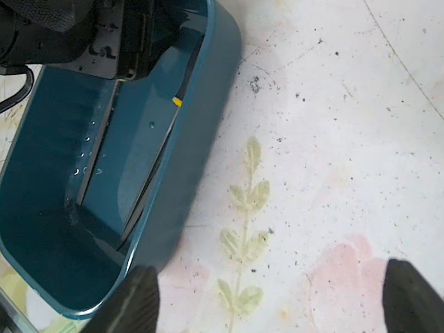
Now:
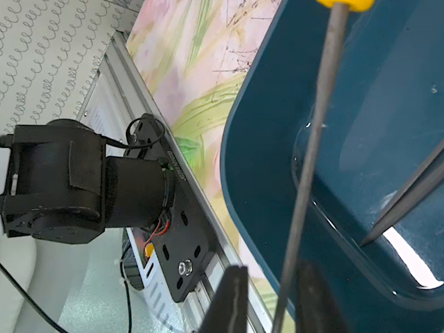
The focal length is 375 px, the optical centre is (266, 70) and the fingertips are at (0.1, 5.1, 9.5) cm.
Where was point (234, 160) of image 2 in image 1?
[6, 217]
